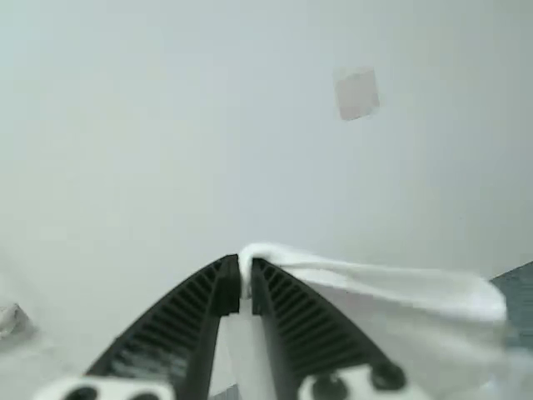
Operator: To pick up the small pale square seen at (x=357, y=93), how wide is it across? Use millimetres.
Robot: 56 millimetres, roughly.
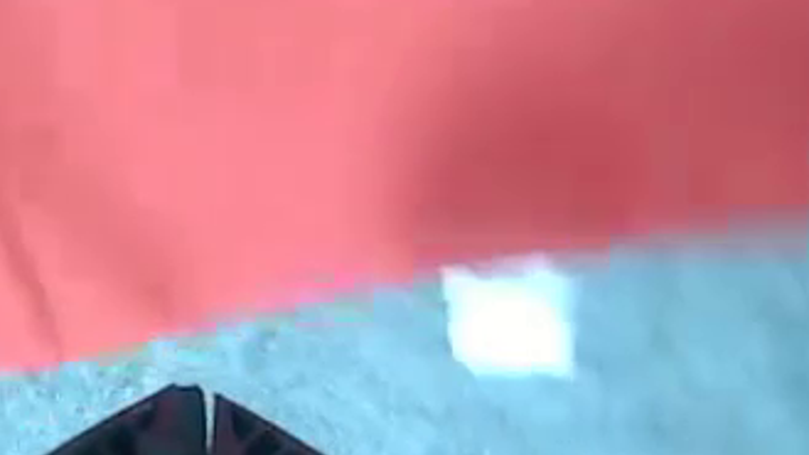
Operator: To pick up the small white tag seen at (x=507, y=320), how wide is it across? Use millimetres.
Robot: 22 millimetres, roughly.
